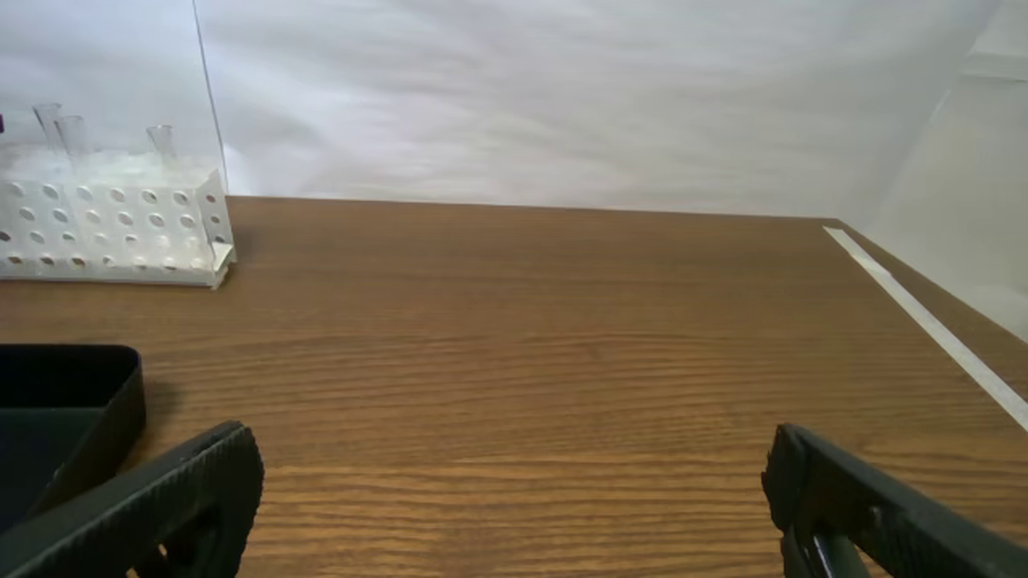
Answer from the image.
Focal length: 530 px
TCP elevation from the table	175 mm
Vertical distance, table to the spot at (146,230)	48 mm
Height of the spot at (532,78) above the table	151 mm
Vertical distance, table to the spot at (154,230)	48 mm
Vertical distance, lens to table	254 mm
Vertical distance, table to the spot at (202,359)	0 mm
